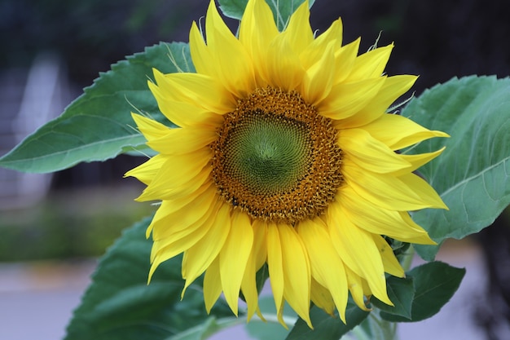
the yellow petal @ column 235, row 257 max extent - 63 millimetres.
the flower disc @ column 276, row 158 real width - 88 millimetres.
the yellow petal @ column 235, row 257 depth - 603 millimetres.
